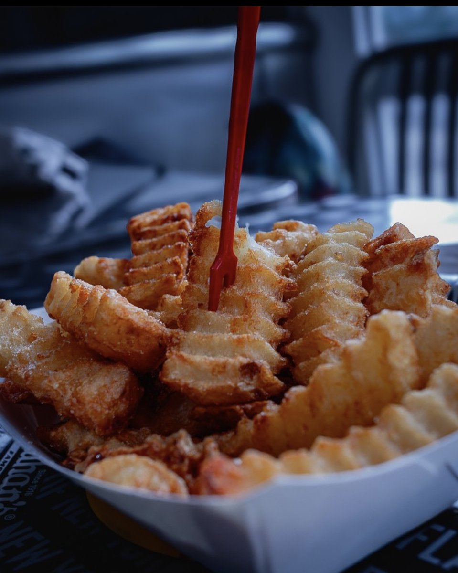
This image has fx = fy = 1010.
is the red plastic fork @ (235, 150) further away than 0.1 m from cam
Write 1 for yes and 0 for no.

1

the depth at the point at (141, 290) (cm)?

Maybe 31.1 cm.

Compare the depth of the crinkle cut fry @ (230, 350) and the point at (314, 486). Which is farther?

the crinkle cut fry @ (230, 350)

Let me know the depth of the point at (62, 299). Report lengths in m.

Around 0.292 m.

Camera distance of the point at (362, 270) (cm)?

It's 28.5 cm away.

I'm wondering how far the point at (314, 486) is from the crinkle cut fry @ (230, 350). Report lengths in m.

approx 0.063 m

